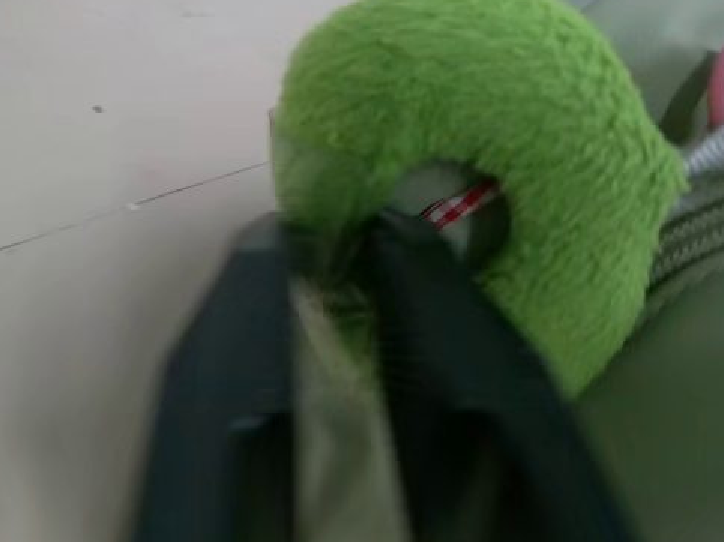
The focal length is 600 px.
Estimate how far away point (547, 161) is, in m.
0.08
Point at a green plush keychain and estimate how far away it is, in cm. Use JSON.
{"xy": [457, 65], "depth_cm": 8.2}
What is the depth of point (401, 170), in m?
0.09
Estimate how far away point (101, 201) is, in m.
0.23
